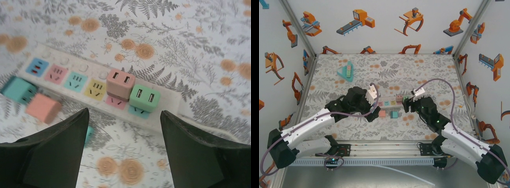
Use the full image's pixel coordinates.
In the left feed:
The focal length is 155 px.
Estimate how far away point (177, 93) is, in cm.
26.8
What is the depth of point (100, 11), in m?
0.38
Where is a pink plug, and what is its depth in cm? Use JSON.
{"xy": [120, 83], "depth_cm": 22.3}
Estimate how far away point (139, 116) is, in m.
0.25
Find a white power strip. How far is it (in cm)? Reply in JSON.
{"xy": [169, 106], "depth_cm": 25.9}
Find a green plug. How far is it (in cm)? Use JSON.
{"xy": [144, 98], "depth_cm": 21.5}
